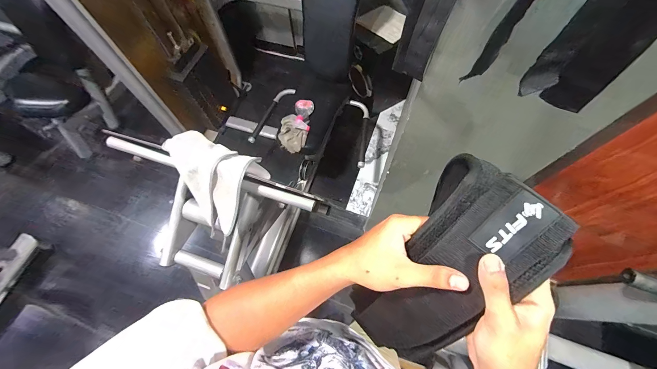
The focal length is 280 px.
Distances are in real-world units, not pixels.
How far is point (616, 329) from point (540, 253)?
5.450ft

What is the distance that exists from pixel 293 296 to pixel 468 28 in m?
0.44

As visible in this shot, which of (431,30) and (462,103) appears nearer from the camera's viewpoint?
(431,30)

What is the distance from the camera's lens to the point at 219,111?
1923 millimetres

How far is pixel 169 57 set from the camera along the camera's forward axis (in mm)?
1449

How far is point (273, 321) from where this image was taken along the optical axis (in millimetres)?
365

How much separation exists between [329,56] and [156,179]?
1396 mm

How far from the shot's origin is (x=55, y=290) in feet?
5.64

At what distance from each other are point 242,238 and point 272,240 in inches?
25.50

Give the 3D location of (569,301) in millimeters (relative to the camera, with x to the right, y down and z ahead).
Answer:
(986, 477, 1136)

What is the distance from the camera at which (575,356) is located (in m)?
1.36

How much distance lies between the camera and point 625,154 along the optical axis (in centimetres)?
59.9

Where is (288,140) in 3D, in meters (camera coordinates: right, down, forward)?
(-0.198, -0.217, 1.361)

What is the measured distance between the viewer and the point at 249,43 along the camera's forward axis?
2052 mm

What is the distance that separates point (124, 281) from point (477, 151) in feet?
7.11

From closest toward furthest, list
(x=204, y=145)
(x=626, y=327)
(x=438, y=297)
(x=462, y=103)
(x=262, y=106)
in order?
(x=438, y=297), (x=462, y=103), (x=204, y=145), (x=626, y=327), (x=262, y=106)

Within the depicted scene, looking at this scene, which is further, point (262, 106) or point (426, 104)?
point (262, 106)

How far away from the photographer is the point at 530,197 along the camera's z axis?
242mm

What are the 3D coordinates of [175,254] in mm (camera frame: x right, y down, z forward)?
(-437, 199, 794)

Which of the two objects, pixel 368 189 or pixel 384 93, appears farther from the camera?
pixel 384 93

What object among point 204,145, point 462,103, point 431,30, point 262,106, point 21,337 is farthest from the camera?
point 262,106

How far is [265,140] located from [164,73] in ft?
2.28

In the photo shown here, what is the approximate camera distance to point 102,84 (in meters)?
2.04
